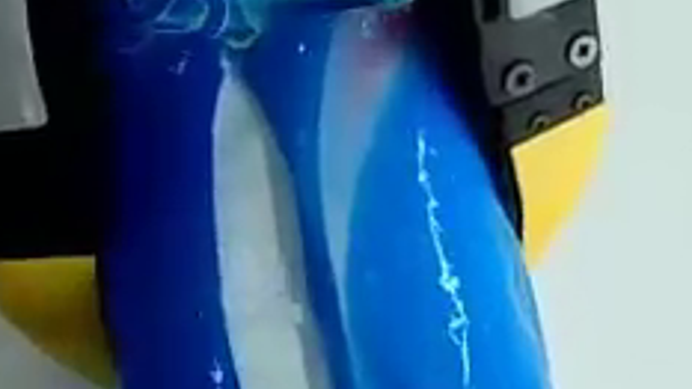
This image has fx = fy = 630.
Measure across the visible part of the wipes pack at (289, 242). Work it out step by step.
True size ≈ 6.2 cm
Edges: (101, 273), (500, 209)
Size in the image = √((500 − 101)² + (273 − 209)²) = 404 px
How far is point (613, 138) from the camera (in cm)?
19.9
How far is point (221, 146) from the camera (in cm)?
9.0
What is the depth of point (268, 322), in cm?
8.3
